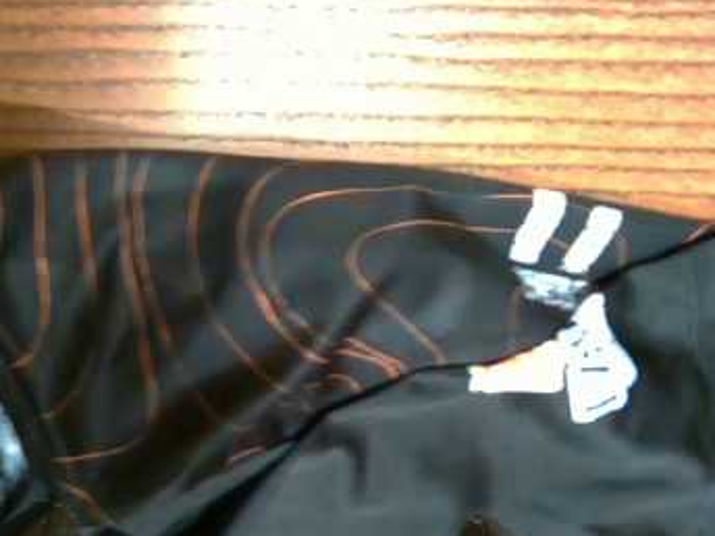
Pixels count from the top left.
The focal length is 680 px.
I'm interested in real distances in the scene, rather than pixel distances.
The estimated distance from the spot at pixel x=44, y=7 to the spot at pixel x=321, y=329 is 105mm.
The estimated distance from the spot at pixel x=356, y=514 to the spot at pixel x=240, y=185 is 111mm.
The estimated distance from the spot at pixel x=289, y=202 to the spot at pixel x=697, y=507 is 187mm.
